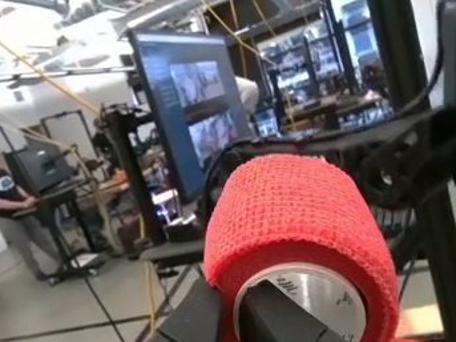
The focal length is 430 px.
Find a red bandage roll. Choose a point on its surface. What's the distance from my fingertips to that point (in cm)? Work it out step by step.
Where the fingertips would meet: pixel (233, 296), depth ≈ 11.0 cm
Red bandage roll: pixel (294, 236), depth ≈ 9.3 cm
Forward = object depth - fingertip depth = 9.3 - 11.0 = -1.7 cm
Right of the fingertips ≈ 1.2 cm
Down from the fingertips ≈ -1.6 cm
Distance = √(forward² + right² + down²) = √((-1.7)² + 1.2² + (-1.6)²) = 2.6 cm
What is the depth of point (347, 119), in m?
3.458
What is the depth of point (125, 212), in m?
4.562
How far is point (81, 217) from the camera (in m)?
4.503
